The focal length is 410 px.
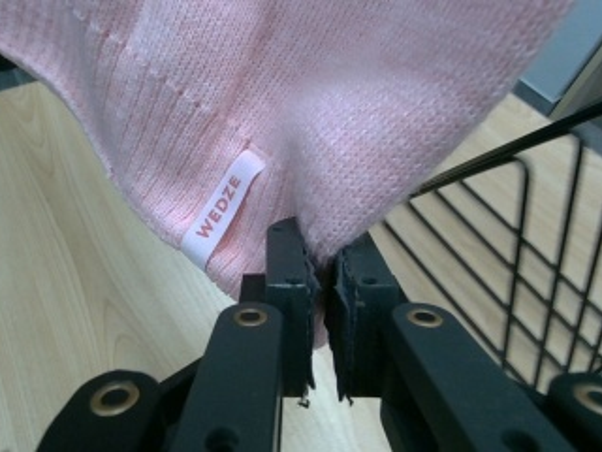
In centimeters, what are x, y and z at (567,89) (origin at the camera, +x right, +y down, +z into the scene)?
(81.4, -41.9, 128.8)

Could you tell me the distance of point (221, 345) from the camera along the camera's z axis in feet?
0.203

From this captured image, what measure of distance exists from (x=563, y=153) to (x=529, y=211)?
0.097 meters

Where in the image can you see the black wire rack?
(561,255)

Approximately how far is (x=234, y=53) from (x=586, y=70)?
1446 mm

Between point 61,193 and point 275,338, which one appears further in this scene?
point 61,193

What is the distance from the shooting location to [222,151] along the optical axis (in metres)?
0.129

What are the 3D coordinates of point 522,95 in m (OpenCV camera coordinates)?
(0.742, -0.440, 1.408)

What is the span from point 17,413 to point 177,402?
252 millimetres

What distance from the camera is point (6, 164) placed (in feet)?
1.142

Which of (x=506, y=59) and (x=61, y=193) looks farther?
(x=61, y=193)

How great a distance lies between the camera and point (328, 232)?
0.091m

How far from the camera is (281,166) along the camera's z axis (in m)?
0.112

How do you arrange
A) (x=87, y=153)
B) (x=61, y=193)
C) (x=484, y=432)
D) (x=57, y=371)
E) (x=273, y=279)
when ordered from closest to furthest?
(x=484, y=432) → (x=273, y=279) → (x=57, y=371) → (x=61, y=193) → (x=87, y=153)

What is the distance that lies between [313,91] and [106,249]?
26.5 centimetres

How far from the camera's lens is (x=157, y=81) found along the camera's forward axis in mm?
134

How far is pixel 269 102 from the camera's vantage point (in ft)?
0.398

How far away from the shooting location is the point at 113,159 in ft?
0.464
